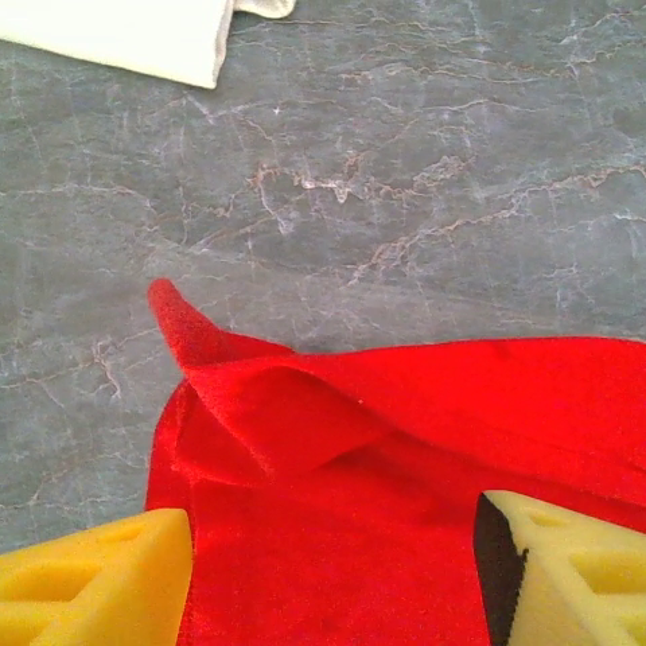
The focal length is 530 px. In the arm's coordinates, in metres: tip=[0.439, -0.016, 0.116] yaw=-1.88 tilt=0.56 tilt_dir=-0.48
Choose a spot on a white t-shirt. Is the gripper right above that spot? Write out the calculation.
White t-shirt: pixel (129, 28)
Spot straight below the gripper: (307, 451)
Gap right in the image ≈ -0.064 m
Gap up in the image ≈ 0.153 m
Image right, in the arm's axes = (cos(yaw), sin(yaw)) = (cos(-1.88), sin(-1.88)) = (-0.304, -0.953)
Image up, in the arm's axes = (-sin(yaw), cos(yaw)) = (0.953, -0.304)
Move = gap right × image right + gap up × image up = -0.064 × (-0.304, -0.953) + 0.153 × (0.953, -0.304) = (0.165, 0.014) m
Target = tip + move = (0.439, -0.016) + (0.165, 0.014) = (0.604, -0.002) m
Distance to move = √(0.165² + 0.014²) = 0.166 m
Lined up (within 0.02 m)? 0.166 ≥ 0.02, so no
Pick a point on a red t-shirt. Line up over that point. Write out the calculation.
Red t-shirt: pixel (506, 417)
Spot straight below the gripper: (307, 451)
Gap right in the image ≈ 0.073 m
Gap up in the image ≈ 0.010 m
Image right, in the arm's axes = (cos(yaw), sin(yaw)) = (cos(-1.88), sin(-1.88)) = (-0.304, -0.953)
Image up, in the arm's axes = (-sin(yaw), cos(yaw)) = (0.953, -0.304)
Move = gap right × image right + gap up × image up = 0.073 × (-0.304, -0.953) + 0.010 × (0.953, -0.304) = (-0.013, -0.073) m
Target = tip + move = (0.439, -0.016) + (-0.013, -0.073) = (0.426, -0.089) m
Distance to move = √((-0.013)² + (-0.073)²) = 0.074 m
Lined up to begin with (within 0.02 m)? 0.074 ≥ 0.02, so no
